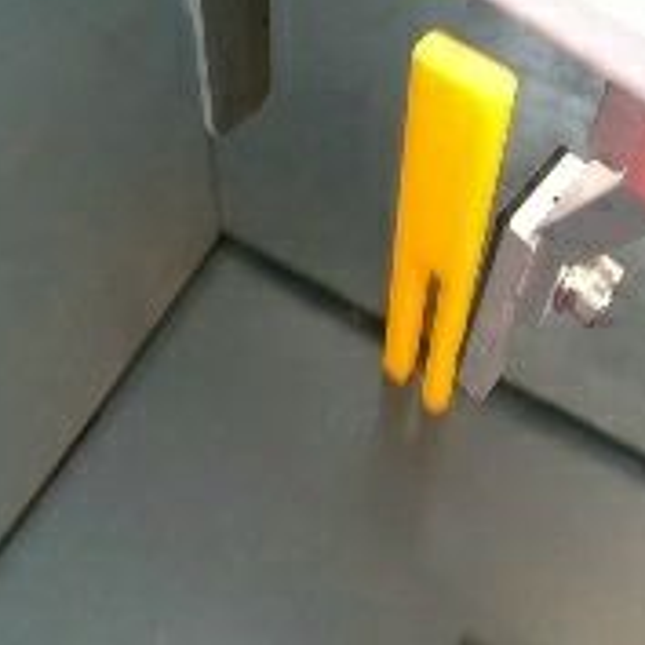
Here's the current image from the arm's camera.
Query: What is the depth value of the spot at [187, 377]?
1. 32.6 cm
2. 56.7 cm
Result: 1.
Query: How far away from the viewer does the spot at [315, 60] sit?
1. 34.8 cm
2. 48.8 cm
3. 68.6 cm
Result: 1.
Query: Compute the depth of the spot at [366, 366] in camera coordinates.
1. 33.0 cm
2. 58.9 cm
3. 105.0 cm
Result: 1.
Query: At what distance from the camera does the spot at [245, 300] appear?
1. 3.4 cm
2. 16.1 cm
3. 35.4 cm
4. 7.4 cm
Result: 3.
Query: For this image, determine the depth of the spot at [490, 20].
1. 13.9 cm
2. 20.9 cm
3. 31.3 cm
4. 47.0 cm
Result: 3.
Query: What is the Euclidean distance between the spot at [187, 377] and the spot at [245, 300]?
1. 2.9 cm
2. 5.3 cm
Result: 2.
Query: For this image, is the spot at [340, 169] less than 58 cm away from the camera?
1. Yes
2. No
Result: 1.
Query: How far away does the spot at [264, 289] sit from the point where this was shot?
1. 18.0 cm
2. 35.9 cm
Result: 2.
